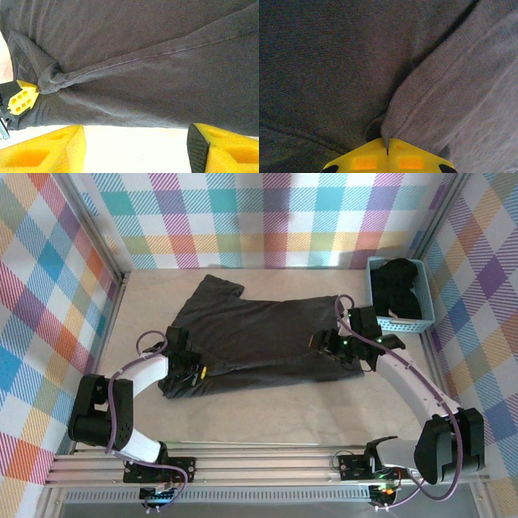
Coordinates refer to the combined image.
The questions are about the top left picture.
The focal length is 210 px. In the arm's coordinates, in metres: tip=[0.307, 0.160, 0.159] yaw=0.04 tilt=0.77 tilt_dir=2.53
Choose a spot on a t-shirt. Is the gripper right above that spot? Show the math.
T-shirt: pixel (151, 5)
Spot straight below the gripper: (227, 87)
Offset right in the picture ~ -0.086 m
Offset up in the picture ~ 0.091 m
Picture right, in the arm's axes = (cos(yaw), sin(yaw)) = (cos(0.04), sin(0.04)) = (0.999, 0.040)
Picture up, in the arm's axes = (-sin(yaw), cos(yaw)) = (-0.040, 0.999)
Move = offset right * picture right + offset up * picture up = -0.086 * (0.999, 0.040) + 0.091 * (-0.040, 0.999) = (-0.090, 0.087) m
Target = tip + move = (0.307, 0.160) + (-0.090, 0.087) = (0.217, 0.247) m
Length of the move = sqrt((-0.090)**2 + 0.087**2) = 0.125 m
Lined up (within 0.02 m)? 0.125 >= 0.02, so no
